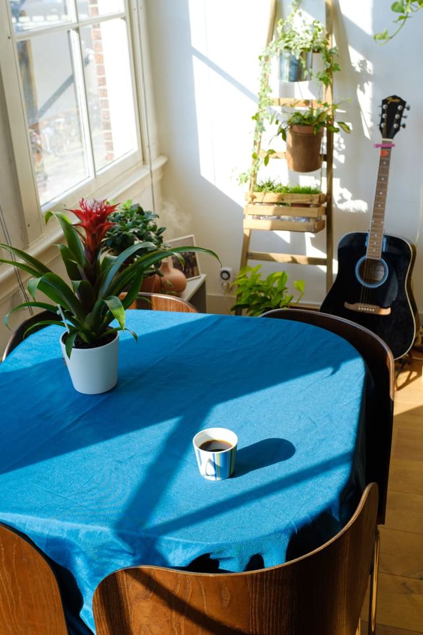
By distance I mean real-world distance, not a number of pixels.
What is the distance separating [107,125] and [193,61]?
59 cm

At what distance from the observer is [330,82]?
3.28 m

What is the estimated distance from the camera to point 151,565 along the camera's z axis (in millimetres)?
1336

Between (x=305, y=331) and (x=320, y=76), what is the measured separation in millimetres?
1666

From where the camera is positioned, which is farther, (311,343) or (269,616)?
(311,343)

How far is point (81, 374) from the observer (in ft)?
5.90

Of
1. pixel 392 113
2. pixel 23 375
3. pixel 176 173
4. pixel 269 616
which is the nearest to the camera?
pixel 269 616

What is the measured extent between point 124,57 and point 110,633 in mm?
2948

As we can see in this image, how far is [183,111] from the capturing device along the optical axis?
148 inches

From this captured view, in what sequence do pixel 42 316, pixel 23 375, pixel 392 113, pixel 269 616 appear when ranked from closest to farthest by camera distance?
pixel 269 616 → pixel 23 375 → pixel 42 316 → pixel 392 113

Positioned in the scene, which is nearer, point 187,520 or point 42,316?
point 187,520

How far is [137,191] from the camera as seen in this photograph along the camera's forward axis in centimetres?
364

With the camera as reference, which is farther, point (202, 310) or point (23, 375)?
point (202, 310)

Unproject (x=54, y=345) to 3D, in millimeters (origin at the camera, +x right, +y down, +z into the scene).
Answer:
(-480, 85, 2099)

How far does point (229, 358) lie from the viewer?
199 centimetres

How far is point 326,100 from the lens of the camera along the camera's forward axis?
342 cm

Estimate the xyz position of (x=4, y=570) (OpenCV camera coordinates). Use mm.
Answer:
(-418, 510, 1399)

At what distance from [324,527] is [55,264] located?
1.85 meters

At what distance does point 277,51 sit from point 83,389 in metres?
2.20

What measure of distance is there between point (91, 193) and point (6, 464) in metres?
1.90

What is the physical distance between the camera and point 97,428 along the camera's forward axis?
169cm

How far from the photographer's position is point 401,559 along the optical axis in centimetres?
231

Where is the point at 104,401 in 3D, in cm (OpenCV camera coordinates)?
(-28, 22, 180)
